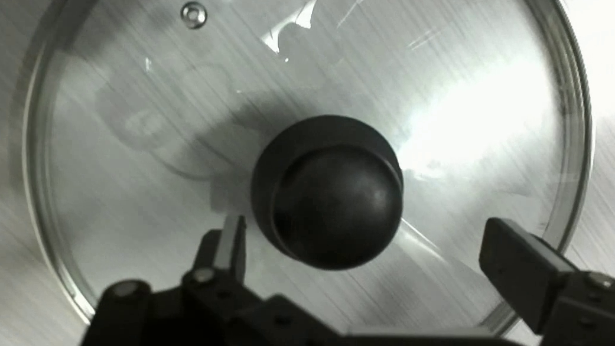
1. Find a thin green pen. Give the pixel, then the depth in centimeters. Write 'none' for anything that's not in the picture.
none
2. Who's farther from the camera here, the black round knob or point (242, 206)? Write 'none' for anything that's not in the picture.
point (242, 206)
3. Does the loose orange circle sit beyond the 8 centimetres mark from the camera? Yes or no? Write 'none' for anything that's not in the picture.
none
